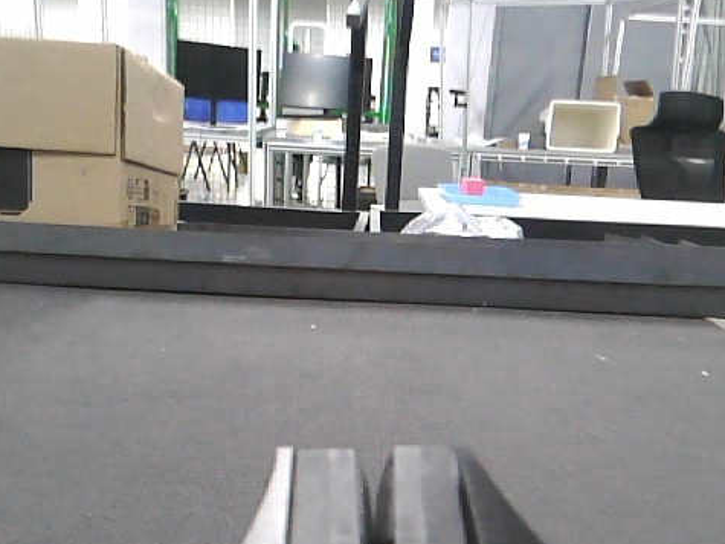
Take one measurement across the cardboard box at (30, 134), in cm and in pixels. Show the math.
Physical size ≈ 20.6 cm
Opposite edges: (25, 219), (36, 42)
Size in the image = sqrt((36 - 25)^2 + (219 - 42)^2) = 177 px
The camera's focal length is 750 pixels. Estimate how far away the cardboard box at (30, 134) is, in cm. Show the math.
Distance from the camera = focal length * physical size / size in the image = 750 * 20.6 / 177 = 87.3 cm
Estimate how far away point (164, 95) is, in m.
1.035
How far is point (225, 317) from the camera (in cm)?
82.7
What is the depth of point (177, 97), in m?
1.092
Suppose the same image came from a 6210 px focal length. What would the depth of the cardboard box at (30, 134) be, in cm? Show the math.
Distance from the camera = focal length * physical size / size in the image = 6210 * 20.6 / 177 = 722.7 cm
